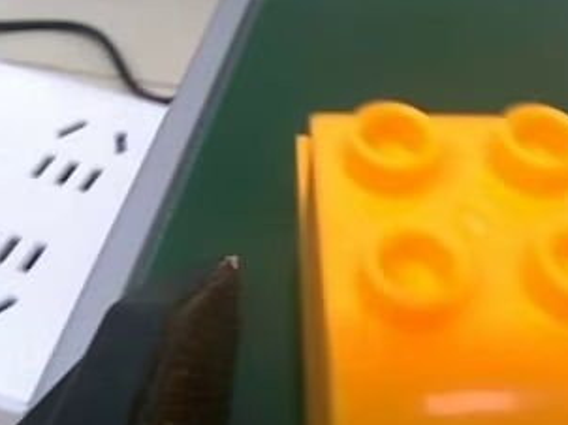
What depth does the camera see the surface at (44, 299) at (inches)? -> 6.7 inches
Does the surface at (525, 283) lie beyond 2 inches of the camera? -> yes
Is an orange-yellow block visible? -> yes
